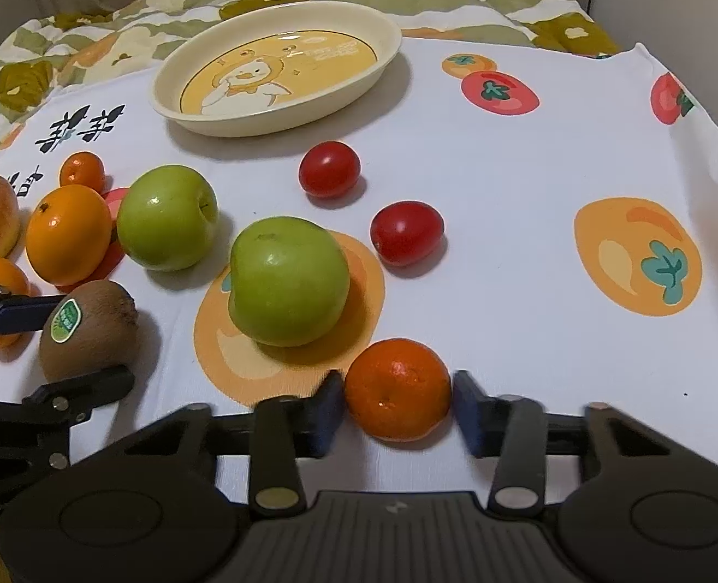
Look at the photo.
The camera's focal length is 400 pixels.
Operator: I want to know how far the surface at (510, 240) is from the camera. Tell me briefly.
Robot: Maybe 19.5 cm.
Operator: Point to a small mandarin.
Robot: (397, 388)
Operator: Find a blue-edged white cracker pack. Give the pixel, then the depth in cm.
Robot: The camera can't see the blue-edged white cracker pack from here.
Operator: What's the distance from my viewpoint to the surface at (517, 73)? Tell me briefly.
Robot: The depth is 27.6 cm.
